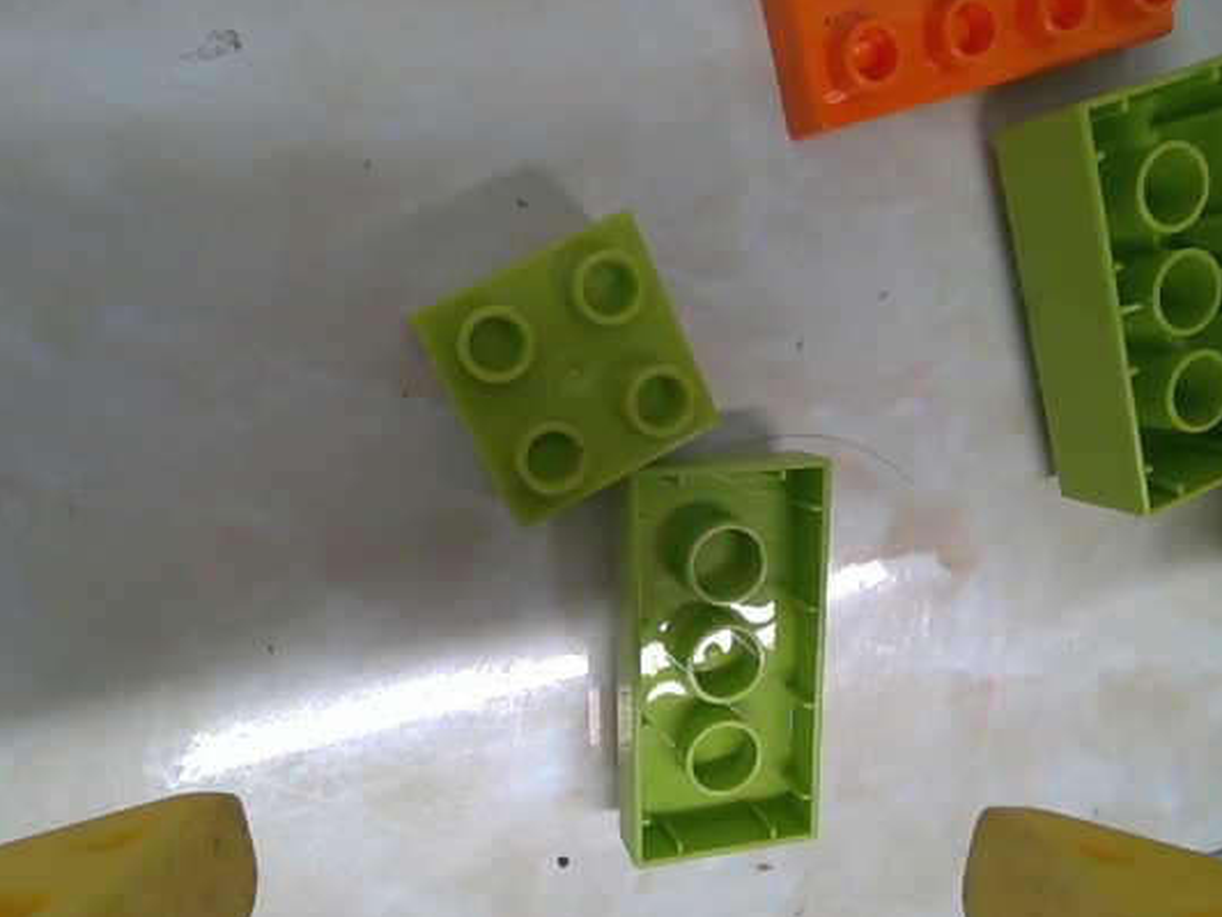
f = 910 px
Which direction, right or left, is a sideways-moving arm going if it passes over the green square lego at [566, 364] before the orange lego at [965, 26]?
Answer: right
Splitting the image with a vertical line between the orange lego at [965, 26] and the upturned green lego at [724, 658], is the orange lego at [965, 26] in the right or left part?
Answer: right
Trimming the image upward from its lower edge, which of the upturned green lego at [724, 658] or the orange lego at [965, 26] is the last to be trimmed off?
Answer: the orange lego
